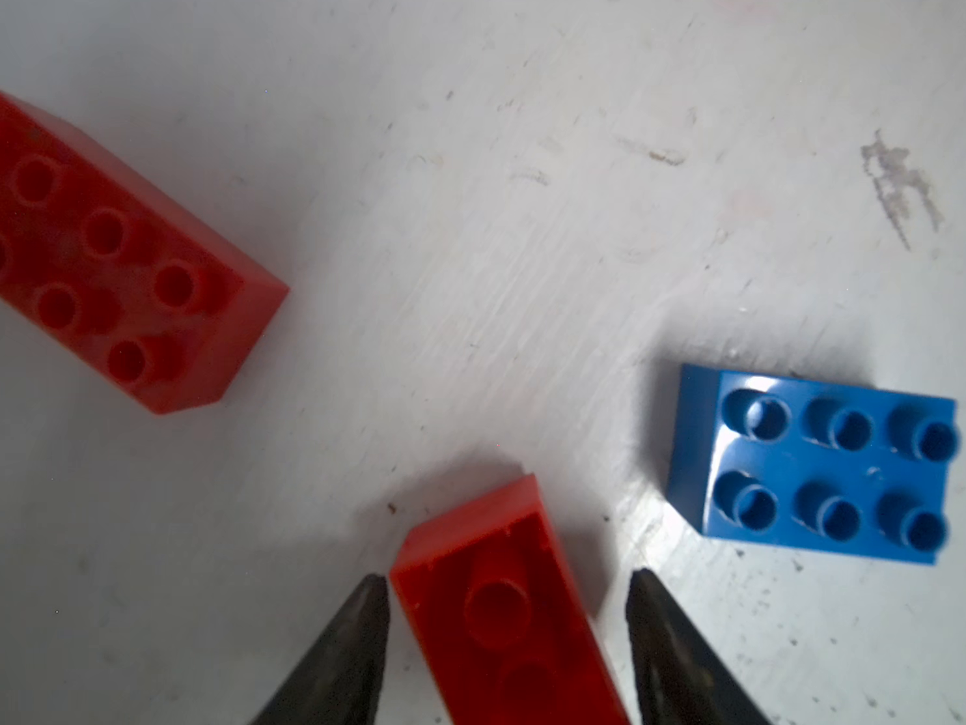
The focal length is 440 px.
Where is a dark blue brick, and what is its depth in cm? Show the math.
Pixel: (820, 465)
Edges: (802, 549), (824, 382)
Span in pixels = √((824 - 802)² + (549 - 382)²) = 168 px
Real span ≈ 3.1 cm
Distance from the camera = focal length · real span / span in pixels = 440 · 3.1 / 168 = 8.1 cm
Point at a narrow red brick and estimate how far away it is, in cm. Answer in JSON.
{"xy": [488, 610], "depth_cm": 8.9}
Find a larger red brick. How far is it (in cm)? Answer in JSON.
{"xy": [84, 252], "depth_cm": 8.6}
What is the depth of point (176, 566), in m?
0.107
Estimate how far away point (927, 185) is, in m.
0.105
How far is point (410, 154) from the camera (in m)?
0.105
